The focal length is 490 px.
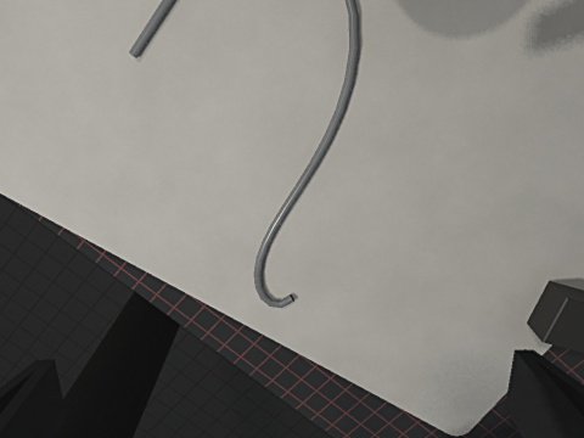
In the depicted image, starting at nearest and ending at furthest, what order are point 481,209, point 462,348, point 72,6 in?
1. point 72,6
2. point 481,209
3. point 462,348

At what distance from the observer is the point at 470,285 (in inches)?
15.43

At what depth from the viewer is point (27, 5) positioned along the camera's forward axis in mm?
325

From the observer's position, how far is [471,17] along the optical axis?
0.325m

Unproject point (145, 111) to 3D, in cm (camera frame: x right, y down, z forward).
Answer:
(-10.6, -7.7, 34.8)

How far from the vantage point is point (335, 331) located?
0.408 m

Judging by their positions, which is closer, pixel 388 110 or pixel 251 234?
pixel 388 110

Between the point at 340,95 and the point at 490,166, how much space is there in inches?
4.85

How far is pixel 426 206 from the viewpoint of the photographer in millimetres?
370

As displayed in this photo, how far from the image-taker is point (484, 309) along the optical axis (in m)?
0.399

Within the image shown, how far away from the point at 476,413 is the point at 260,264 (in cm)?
23.8

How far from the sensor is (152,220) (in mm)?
377

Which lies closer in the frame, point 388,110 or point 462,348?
point 388,110

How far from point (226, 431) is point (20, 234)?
77.2cm

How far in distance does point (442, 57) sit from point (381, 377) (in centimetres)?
26.4

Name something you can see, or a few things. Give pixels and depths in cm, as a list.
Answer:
- block [570, 318]: 36.8 cm

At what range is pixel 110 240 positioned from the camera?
0.383 m

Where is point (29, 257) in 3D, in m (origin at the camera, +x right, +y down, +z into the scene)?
(-0.657, 0.096, 1.205)
